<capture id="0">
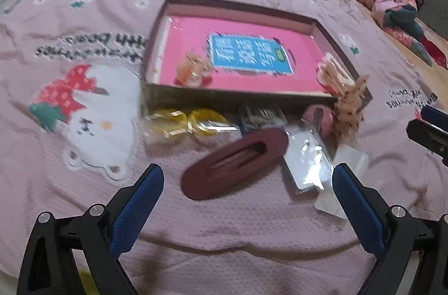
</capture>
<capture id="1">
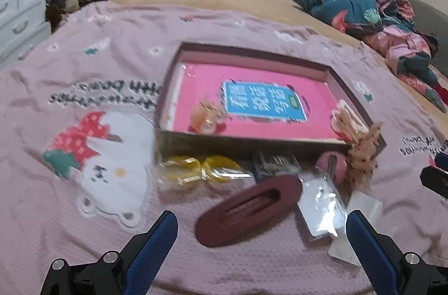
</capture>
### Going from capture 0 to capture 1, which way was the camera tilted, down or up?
up

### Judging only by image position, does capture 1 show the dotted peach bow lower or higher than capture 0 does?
lower

